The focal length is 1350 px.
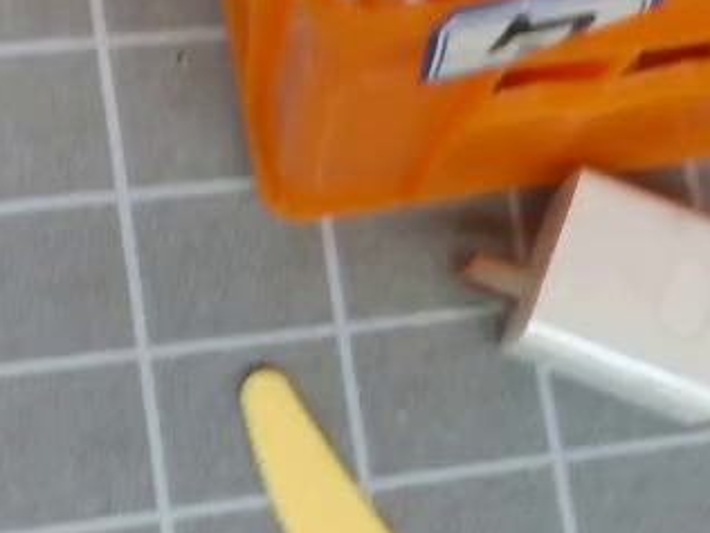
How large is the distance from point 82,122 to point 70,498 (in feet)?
0.313

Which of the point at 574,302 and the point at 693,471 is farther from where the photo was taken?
the point at 693,471

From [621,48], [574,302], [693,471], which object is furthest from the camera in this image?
[693,471]

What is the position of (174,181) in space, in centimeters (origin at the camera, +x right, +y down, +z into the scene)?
(-4.6, -2.2, 35.0)

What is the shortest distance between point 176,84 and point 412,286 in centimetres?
8.0

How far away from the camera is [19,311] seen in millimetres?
337

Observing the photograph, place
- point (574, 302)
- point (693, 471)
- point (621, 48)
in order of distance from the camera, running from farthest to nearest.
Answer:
point (693, 471)
point (574, 302)
point (621, 48)

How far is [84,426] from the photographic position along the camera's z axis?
1.090 feet

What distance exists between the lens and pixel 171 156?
13.85 inches

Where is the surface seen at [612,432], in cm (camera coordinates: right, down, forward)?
(6.8, 4.4, 35.4)

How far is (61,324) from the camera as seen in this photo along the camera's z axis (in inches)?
13.28

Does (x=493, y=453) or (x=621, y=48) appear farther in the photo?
(x=493, y=453)

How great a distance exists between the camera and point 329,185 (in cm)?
33.0

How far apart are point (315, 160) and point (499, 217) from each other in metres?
0.071

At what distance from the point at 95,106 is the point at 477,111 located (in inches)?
4.51

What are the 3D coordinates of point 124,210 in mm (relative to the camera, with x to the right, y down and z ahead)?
(-58, -14, 347)

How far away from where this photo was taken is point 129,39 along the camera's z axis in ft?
1.174

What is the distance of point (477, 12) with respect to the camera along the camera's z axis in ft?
0.723

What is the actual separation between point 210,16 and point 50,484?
0.128m

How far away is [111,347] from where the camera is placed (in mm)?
338

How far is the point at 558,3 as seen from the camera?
22.3 cm

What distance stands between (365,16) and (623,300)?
0.136m

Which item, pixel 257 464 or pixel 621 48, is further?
pixel 257 464
